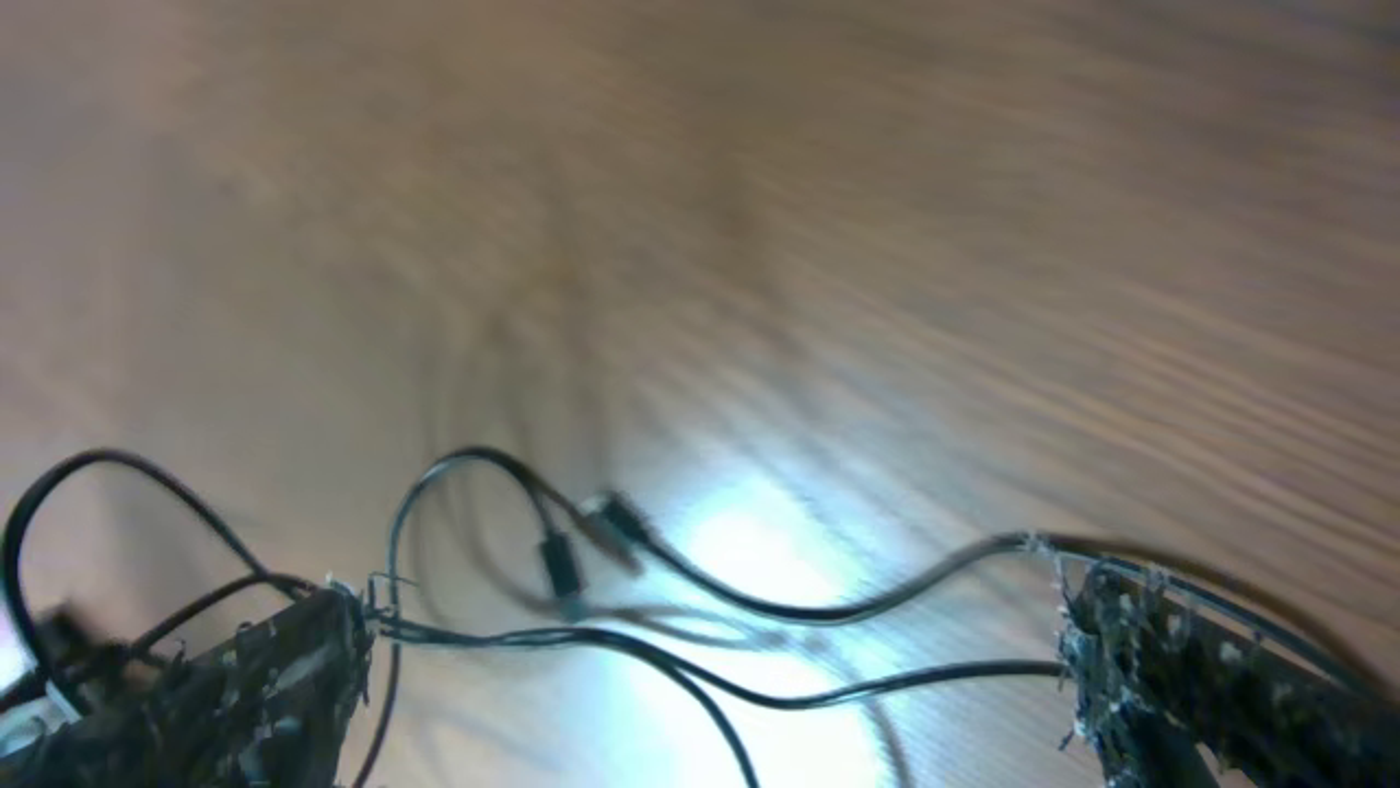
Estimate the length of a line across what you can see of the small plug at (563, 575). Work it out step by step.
Actual size ≈ 4.4 cm
Edge pixels: (551, 532), (577, 620)
Size in pixels = √((577 - 551)² + (620 - 532)²) = 92 px
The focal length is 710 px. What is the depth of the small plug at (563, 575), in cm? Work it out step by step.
Distance from the camera = focal length × actual size / size in pixels = 710 × 4.4 / 92 = 34.0 cm
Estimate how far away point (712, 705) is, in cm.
31.0
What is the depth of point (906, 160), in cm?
25.0
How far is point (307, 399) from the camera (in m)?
0.406
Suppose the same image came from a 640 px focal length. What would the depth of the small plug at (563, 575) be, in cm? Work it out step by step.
Distance from the camera = focal length × actual size / size in pixels = 640 × 4.4 / 92 = 30.6 cm
